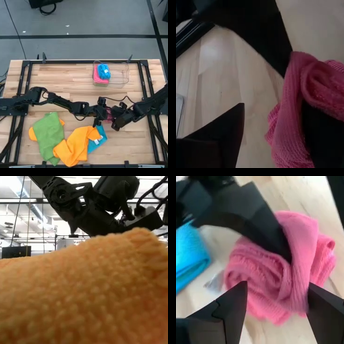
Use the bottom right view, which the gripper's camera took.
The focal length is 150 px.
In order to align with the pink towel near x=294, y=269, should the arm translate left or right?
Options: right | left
right
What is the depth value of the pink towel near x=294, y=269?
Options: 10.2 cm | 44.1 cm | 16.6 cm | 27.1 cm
10.2 cm
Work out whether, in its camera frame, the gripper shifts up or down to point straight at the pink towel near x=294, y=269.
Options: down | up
up
